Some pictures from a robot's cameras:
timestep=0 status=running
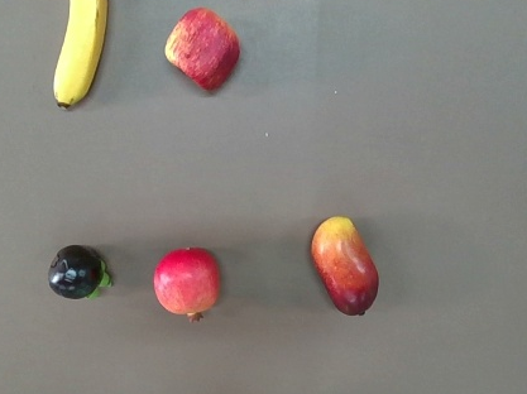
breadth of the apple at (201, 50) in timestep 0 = 7.3 centimetres
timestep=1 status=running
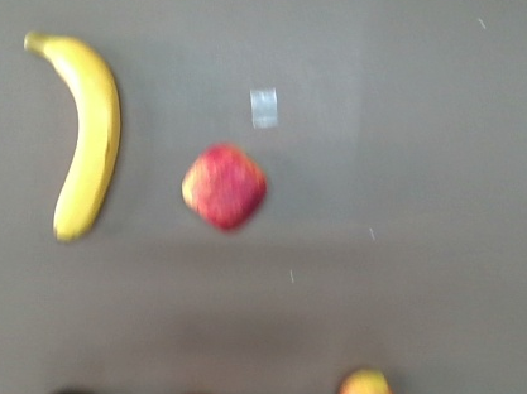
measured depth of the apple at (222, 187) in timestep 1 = 42.6 centimetres
